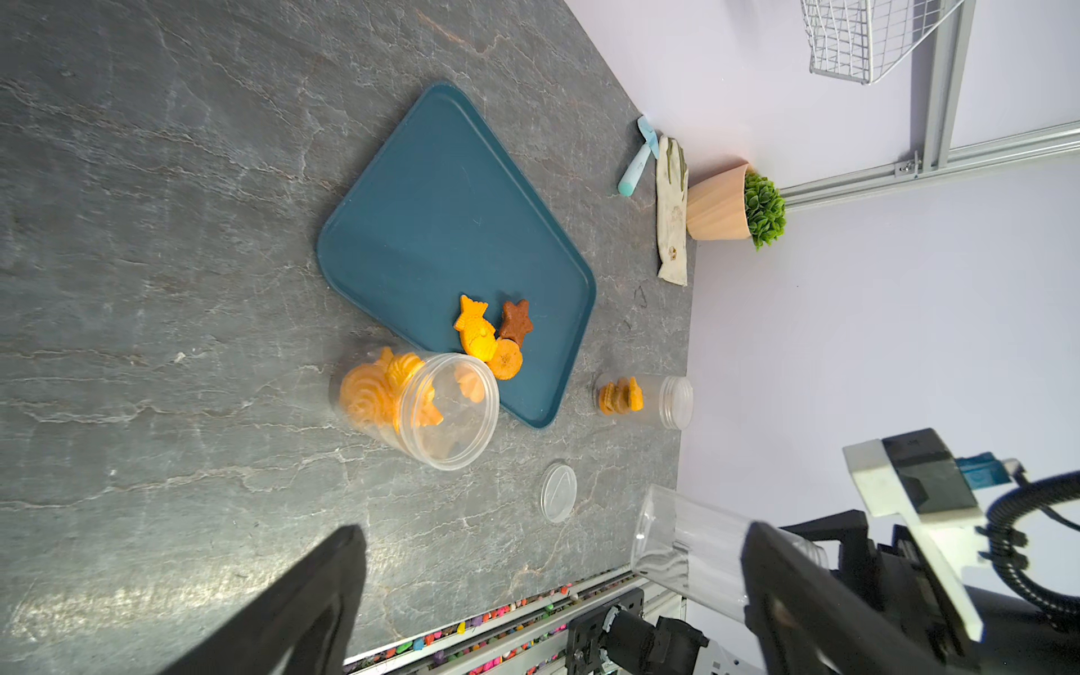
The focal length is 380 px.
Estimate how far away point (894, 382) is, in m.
0.646
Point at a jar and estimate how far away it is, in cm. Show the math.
Location: (643, 399)
Edge pixels: (596, 393), (692, 405)
Size in pixels = √((692 − 596)² + (405 − 393)²) = 97 px
True size ≈ 12.7 cm
Distance from the camera = focal length × true size / size in pixels = 380 × 12.7 / 97 = 49.8 cm
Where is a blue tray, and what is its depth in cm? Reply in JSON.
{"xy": [440, 226], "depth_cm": 35.2}
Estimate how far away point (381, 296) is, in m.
0.310
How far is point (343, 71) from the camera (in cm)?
29.1
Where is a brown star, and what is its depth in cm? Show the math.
Location: (515, 327)
Edge pixels: (514, 341), (520, 301)
Size in pixels = √((520 − 514)² + (341 − 301)²) = 40 px
True size ≈ 4.0 cm
Distance from the camera = focal length × true size / size in pixels = 380 × 4.0 / 40 = 38.0 cm
